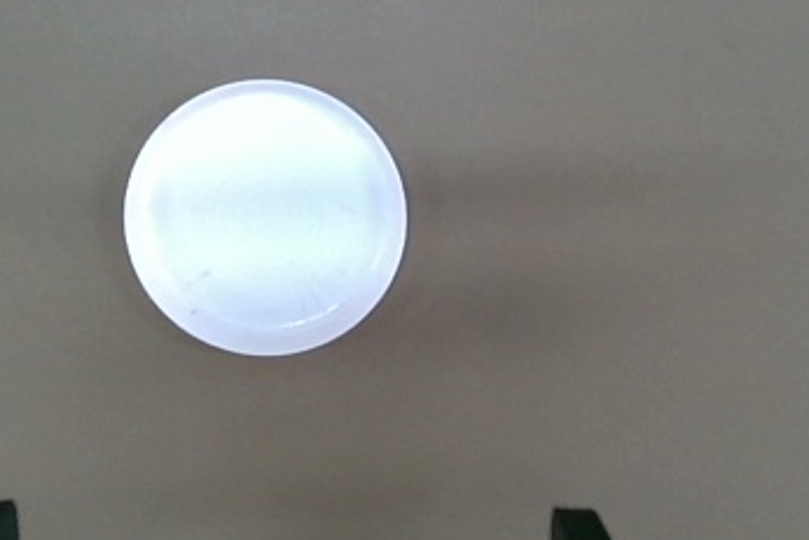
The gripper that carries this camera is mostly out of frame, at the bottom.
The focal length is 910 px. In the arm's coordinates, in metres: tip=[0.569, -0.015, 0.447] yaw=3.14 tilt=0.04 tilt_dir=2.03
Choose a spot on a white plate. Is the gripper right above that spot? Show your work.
White plate: pixel (265, 209)
Where the gripper would land: (315, 186)
Offset right in the image: about -0.033 m
Offset up in the image: about -0.016 m
Image right, in the arm's axes = (cos(yaw), sin(yaw)) = (cos(3.14), sin(3.14)) = (-1.000, 0.002)
Image up, in the arm's axes = (-sin(yaw), cos(yaw)) = (-0.002, -1.000)
Move = offset right * image right + offset up * image up = -0.033 * (-1.000, 0.002) + (-0.016) * (-0.002, -1.000) = (0.033, 0.016) m
New position = tip + move = (0.569, -0.015) + (0.033, 0.016) = (0.602, 0.001) m
Length of the move = sqrt(0.033^2 + 0.016^2) = 0.037 m
Lined up (within 0.02 m)? 0.037 >= 0.02, so no
